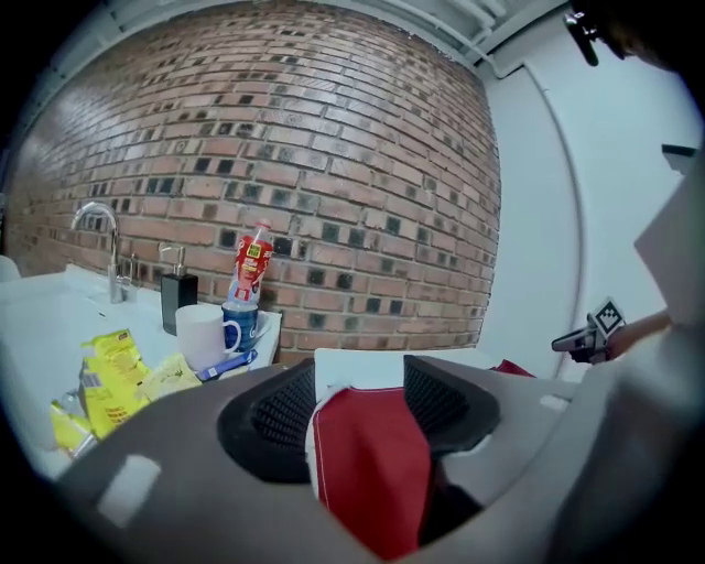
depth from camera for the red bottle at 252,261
27.3 cm
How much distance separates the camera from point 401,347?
54.6 cm
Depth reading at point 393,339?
53.2 cm
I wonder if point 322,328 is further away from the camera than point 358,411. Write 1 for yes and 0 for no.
1
